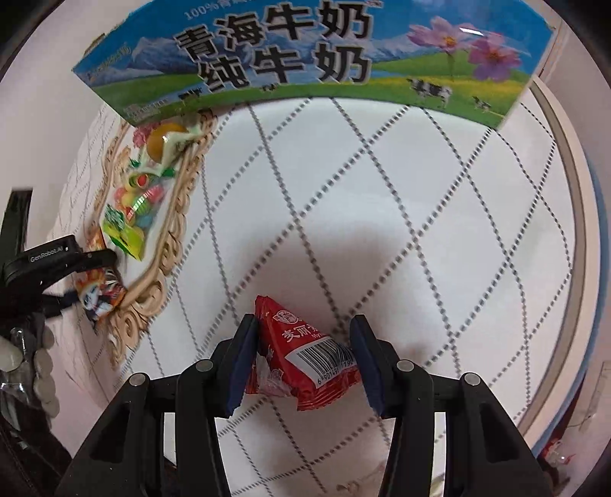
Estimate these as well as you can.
[INFO] camera depth of the point at x=171, y=432: 15.6 cm
[INFO] estimated depth of the point at x=335, y=93: 12.6 cm
[INFO] the point at x=231, y=333 depth: 14.7 cm
[INFO] line length the point at x=231, y=333 to the point at x=332, y=349: 7.3 cm
[INFO] depth reading for the point at x=332, y=349: 10.8 cm
[INFO] estimated depth of the point at x=263, y=291: 14.2 cm
[INFO] the point at x=171, y=432 distance from the point at x=405, y=240: 25.5 cm
[INFO] camera-to-point at x=405, y=240 distance: 11.9 cm
